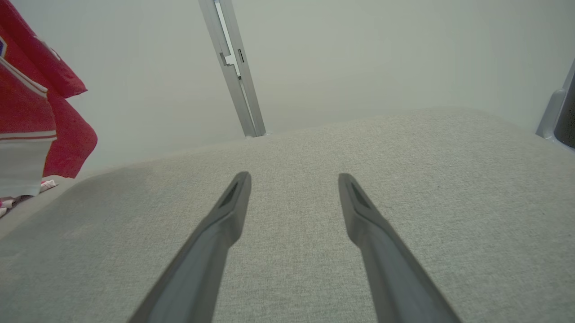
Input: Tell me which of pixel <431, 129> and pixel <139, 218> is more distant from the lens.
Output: pixel <431, 129>
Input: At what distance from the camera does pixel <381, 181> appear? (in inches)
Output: around 10.2 in
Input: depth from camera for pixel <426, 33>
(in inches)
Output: around 23.2 in
